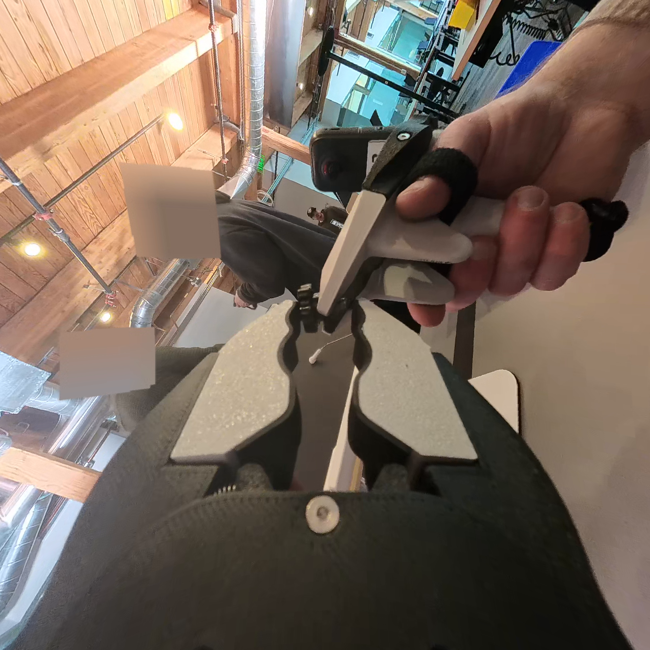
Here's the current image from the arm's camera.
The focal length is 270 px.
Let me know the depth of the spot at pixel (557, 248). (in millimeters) approx. 138 mm
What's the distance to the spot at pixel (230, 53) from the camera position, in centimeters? approx. 348.5 cm
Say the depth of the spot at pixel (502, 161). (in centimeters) approx. 14.9 cm
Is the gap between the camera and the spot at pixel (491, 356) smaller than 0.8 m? yes
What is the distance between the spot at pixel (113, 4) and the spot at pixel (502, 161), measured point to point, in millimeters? approx. 3796 mm
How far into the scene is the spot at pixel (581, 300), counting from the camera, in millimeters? approx. 282 mm
